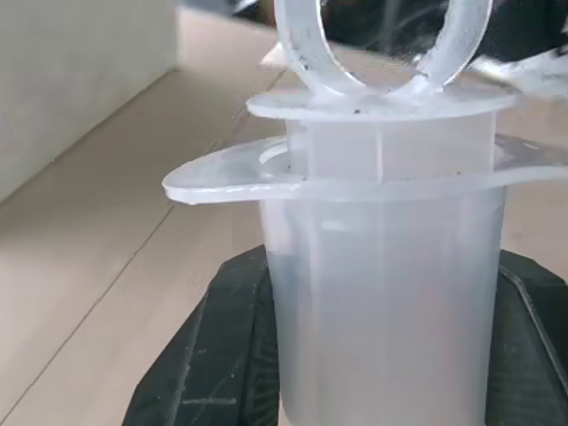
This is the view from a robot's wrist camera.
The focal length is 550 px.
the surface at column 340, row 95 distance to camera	7.3 cm.
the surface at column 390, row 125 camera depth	6.7 cm.
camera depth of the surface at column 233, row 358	6.6 cm.
